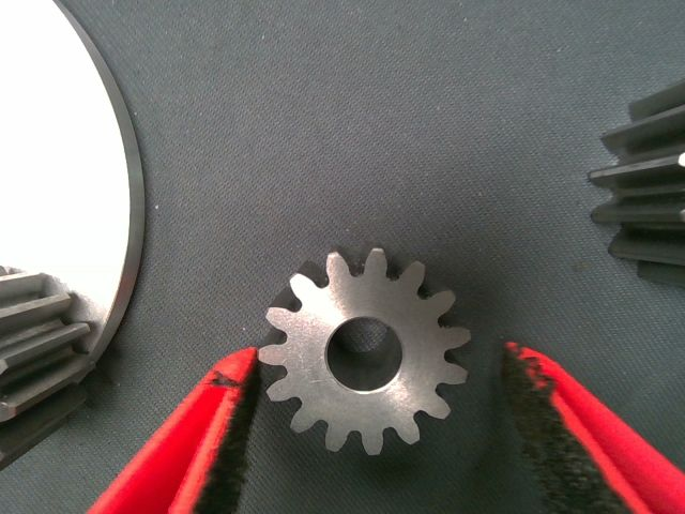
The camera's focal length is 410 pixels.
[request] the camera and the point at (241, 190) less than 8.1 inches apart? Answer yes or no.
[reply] Yes
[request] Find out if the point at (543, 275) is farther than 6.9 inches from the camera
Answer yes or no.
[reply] No
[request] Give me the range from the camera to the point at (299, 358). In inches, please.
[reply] ~3.1 inches
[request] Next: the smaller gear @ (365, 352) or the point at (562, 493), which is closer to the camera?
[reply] The point at (562, 493)
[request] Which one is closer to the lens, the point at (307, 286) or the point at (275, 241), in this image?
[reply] The point at (307, 286)
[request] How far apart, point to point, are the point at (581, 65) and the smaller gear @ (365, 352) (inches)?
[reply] ~3.4 inches
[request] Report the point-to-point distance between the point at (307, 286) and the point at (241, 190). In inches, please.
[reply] ~1.4 inches
